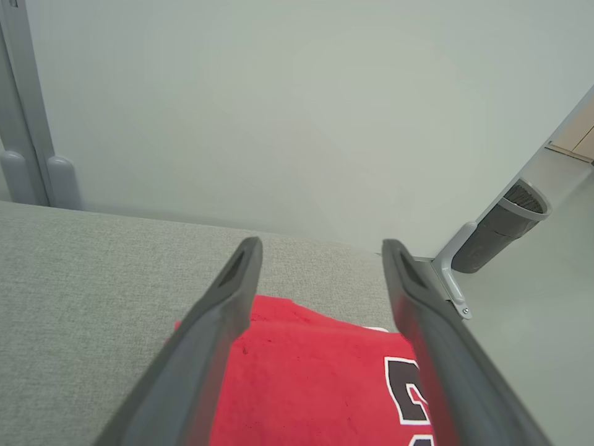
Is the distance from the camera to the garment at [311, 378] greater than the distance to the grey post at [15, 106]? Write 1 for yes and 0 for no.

0

